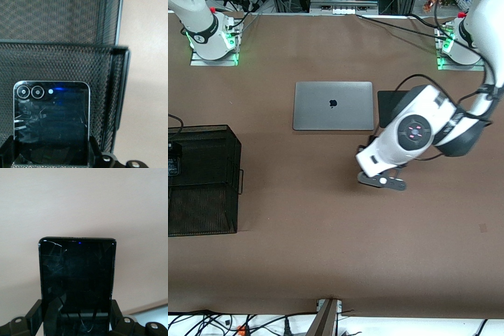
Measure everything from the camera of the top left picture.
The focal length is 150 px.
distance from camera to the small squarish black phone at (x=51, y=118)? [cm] Close to 14.4 centimeters.
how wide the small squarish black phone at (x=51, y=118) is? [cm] Something like 7.6 centimeters.
